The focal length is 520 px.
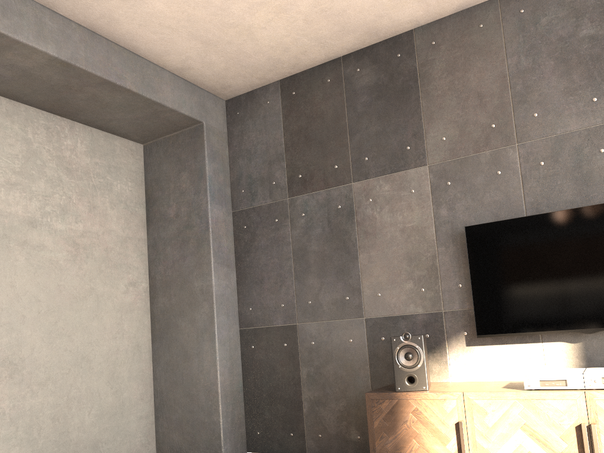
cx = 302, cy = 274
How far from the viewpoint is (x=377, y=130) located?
12.6ft

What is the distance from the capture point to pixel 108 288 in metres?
4.24

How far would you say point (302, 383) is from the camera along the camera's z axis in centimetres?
406

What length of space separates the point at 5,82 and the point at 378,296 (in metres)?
2.94

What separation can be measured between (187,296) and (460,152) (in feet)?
7.93

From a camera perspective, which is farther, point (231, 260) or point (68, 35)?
point (231, 260)

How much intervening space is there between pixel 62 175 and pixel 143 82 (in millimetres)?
951

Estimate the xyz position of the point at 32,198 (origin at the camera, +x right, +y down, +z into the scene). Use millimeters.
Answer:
(-1950, -549, 3772)

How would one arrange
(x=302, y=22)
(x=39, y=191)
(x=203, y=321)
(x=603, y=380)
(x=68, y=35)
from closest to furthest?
(x=603, y=380), (x=68, y=35), (x=302, y=22), (x=39, y=191), (x=203, y=321)

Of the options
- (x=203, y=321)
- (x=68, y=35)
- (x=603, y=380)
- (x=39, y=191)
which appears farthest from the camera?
(x=203, y=321)

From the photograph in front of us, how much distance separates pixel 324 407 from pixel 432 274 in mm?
1295

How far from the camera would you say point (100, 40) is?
3.53 m

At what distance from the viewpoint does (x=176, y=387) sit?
436 cm

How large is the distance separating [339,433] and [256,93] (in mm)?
2873

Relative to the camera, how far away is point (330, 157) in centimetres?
405

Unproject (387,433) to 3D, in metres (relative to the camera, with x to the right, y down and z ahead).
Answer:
(0.51, 0.96, 3.13)

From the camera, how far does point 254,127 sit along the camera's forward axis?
14.6ft

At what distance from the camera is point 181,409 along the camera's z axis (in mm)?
4314

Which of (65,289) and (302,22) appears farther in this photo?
(65,289)

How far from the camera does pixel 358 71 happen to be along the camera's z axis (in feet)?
13.0

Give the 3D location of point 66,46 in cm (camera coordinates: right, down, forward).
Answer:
(-149, -144, 330)

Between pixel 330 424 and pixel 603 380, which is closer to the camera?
pixel 603 380

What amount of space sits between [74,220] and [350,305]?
2.23 meters
